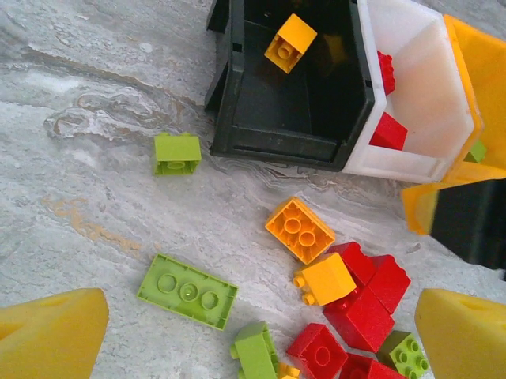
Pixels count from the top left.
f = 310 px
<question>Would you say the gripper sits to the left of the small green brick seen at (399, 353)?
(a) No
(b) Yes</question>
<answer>b</answer>
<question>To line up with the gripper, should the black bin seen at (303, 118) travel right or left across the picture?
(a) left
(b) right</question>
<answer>a</answer>
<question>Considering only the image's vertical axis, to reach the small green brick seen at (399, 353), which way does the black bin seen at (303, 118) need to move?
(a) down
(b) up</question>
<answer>a</answer>
